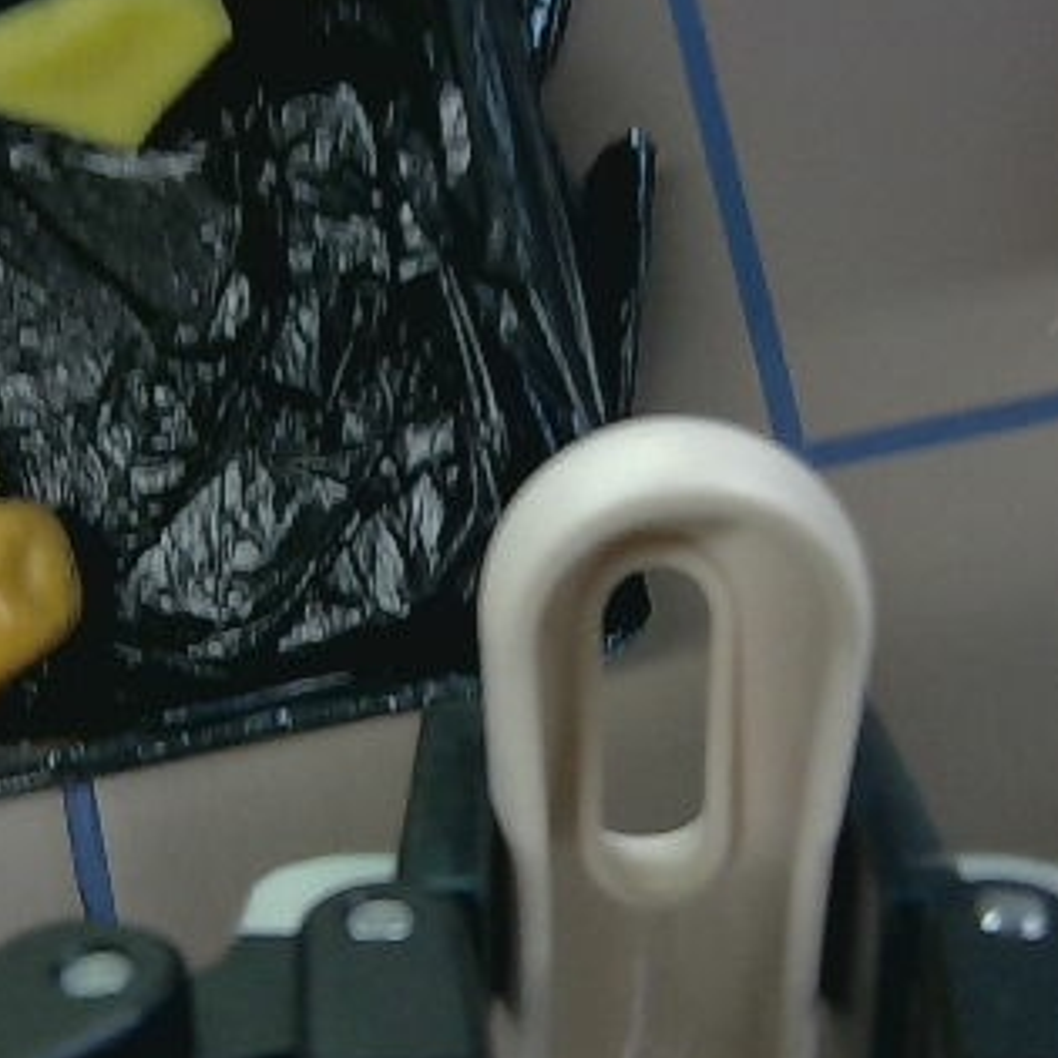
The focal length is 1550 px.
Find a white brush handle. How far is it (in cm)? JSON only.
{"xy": [663, 1052], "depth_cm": 15.1}
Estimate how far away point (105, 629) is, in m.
0.48
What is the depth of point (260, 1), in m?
0.49
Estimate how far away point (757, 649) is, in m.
0.13
